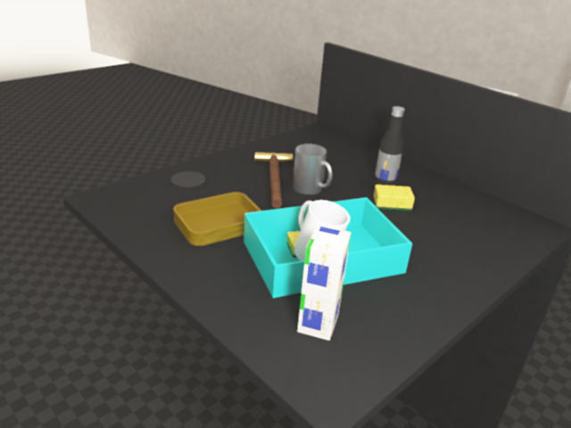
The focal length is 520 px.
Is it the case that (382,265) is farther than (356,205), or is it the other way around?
(356,205)

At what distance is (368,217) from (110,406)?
1.265m

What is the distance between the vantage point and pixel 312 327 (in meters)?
0.919

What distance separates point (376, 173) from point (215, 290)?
1.983ft

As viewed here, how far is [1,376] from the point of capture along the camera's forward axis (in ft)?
6.431

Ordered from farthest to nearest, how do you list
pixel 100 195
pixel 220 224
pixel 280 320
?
pixel 100 195
pixel 220 224
pixel 280 320

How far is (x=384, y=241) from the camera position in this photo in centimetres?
116.4

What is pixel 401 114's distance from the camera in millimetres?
1316

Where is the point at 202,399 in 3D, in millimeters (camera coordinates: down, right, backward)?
(692, -307, -1930)

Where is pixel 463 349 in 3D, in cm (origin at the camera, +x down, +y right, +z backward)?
(44.2, 58.1, -169.6)

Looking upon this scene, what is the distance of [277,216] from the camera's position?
3.805ft

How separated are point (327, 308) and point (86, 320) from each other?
1.672 metres

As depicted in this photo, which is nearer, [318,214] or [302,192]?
[318,214]

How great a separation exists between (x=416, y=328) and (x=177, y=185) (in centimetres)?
72.5

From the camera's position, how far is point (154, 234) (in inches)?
46.07

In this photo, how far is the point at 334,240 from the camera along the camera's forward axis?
0.860 meters

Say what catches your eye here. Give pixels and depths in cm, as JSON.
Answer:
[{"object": "bottle", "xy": [390, 151], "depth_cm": 135.2}, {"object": "coaster", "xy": [188, 179], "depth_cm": 140.0}, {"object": "mug", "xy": [310, 169], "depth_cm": 134.4}, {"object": "sponge", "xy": [393, 197], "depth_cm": 132.2}]

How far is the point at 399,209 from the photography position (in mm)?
1339
